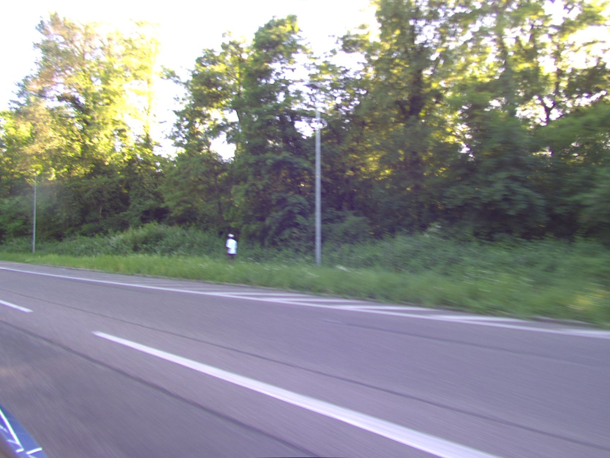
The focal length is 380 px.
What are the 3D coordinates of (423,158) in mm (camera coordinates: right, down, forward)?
(7788, -4445, 24904)

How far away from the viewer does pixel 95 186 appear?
37.6m

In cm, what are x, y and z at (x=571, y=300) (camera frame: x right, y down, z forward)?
(550, 143, 785)

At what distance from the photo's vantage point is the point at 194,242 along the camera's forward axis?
24643mm

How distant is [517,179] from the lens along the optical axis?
1477 cm

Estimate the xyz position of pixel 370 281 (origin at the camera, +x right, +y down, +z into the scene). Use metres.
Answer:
(1.82, 1.41, 10.53)

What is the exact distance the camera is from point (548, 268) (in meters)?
12.1

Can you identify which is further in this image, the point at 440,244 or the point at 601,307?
the point at 440,244

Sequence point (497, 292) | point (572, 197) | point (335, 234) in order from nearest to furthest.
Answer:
point (497, 292), point (572, 197), point (335, 234)

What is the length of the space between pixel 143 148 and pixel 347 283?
3214 cm

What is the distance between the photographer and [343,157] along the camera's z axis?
23.2 meters

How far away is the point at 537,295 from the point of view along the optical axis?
27.9 ft

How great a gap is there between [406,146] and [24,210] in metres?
42.8

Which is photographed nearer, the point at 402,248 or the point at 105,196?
the point at 402,248

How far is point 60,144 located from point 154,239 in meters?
25.0

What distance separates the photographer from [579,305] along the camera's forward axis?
25.4 ft

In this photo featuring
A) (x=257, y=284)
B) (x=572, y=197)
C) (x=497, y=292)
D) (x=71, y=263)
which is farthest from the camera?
(x=71, y=263)

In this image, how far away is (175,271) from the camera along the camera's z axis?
1579 centimetres

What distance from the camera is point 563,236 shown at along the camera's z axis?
14893 millimetres

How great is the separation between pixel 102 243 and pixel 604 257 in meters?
31.6

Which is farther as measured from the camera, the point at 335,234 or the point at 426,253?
the point at 335,234

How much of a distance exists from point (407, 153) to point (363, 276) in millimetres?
11821

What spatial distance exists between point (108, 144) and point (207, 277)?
26983 millimetres
